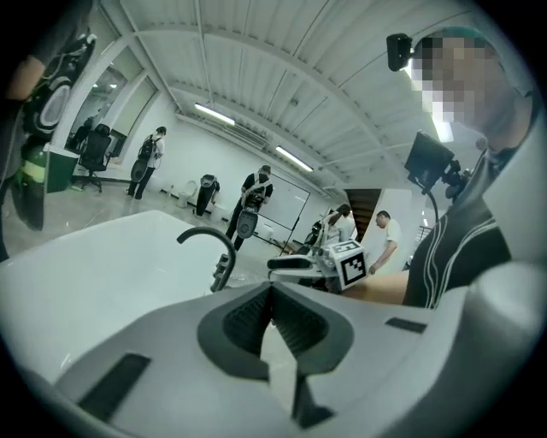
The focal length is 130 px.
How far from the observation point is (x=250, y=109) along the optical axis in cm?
227.8

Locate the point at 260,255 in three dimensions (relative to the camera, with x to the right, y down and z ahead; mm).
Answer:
(-222, 755, 2644)

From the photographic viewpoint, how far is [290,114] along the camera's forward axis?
6.585 feet

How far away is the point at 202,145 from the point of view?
3.380 m

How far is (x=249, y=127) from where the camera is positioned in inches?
119.49

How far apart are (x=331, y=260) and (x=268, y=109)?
292.8 cm

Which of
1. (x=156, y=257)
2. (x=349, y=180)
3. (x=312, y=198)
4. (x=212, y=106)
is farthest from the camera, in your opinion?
(x=312, y=198)

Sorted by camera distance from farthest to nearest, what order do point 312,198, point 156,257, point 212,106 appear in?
point 312,198
point 212,106
point 156,257

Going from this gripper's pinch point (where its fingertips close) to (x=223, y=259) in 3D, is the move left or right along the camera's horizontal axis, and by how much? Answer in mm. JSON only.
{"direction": "left", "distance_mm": 248}

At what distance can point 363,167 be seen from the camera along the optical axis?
7.892 ft

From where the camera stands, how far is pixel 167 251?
87.0 centimetres

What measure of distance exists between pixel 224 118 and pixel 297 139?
5.889 feet

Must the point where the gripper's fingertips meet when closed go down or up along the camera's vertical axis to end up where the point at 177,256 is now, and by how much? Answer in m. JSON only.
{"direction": "down", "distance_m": 0.241}

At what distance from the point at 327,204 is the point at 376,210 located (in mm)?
2465

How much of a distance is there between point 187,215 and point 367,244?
4.128 meters

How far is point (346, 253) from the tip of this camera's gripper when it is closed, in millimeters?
150

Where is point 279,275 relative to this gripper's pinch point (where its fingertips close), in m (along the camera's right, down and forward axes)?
(0.007, 0.049, 0.113)

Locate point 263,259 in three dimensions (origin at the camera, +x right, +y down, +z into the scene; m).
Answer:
(-0.142, 0.804, 2.506)

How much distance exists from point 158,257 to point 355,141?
10.301 feet

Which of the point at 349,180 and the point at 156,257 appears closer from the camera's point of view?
the point at 156,257

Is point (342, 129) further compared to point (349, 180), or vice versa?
point (349, 180)

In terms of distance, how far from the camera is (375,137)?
4.397 ft

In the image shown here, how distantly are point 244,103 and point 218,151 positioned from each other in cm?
182.7

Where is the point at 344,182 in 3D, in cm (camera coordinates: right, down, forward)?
(201.4, -101.6, 319.6)

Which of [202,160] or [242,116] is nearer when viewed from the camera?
[242,116]

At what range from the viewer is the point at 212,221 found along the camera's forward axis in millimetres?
3238

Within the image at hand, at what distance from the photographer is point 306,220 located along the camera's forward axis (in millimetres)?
4635
